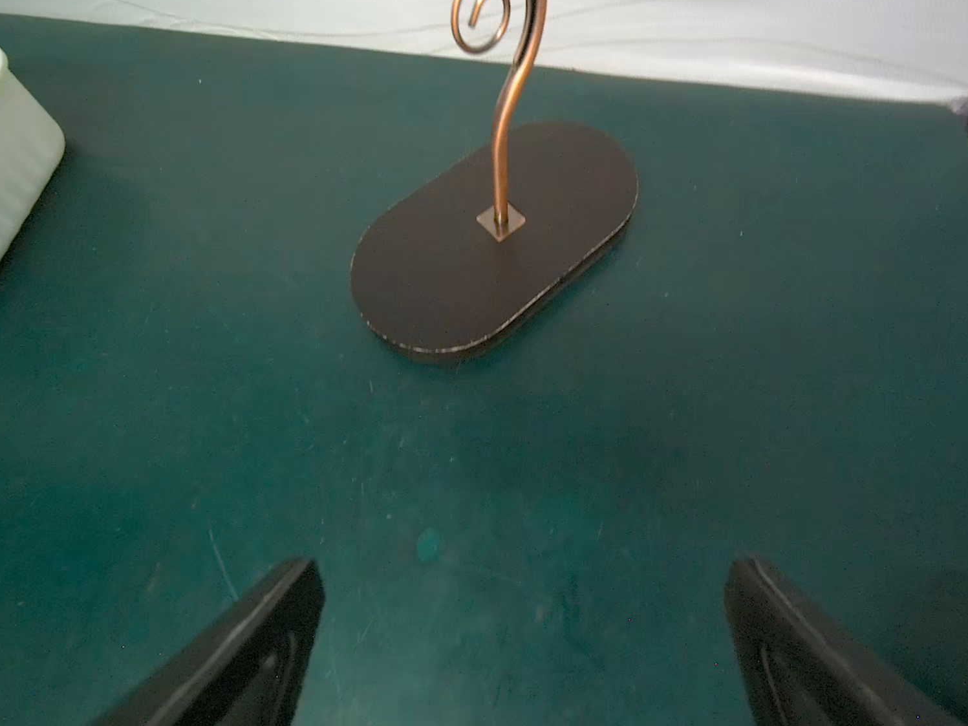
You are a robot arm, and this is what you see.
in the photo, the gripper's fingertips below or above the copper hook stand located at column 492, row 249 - below
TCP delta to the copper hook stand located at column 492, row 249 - 2 cm to the left, 1 cm up, 23 cm forward
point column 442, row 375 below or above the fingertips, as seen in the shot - above
